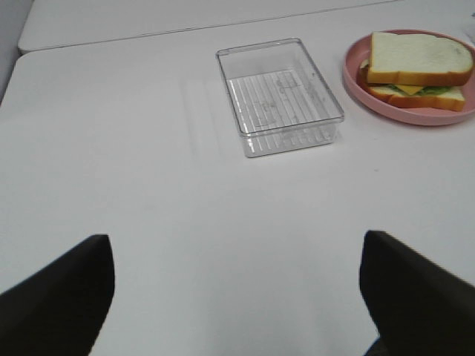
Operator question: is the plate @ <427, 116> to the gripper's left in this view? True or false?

False

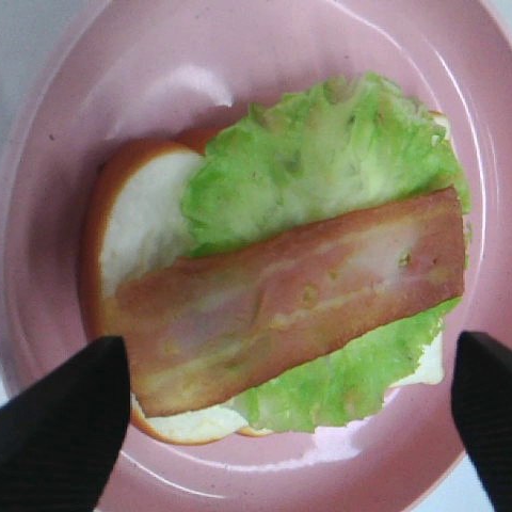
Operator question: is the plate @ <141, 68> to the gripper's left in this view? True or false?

True

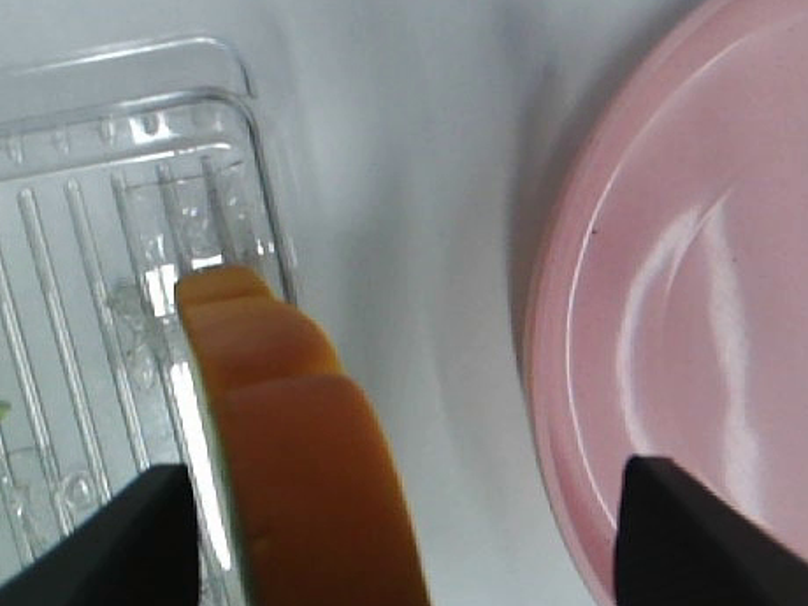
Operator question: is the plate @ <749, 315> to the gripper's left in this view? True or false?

False

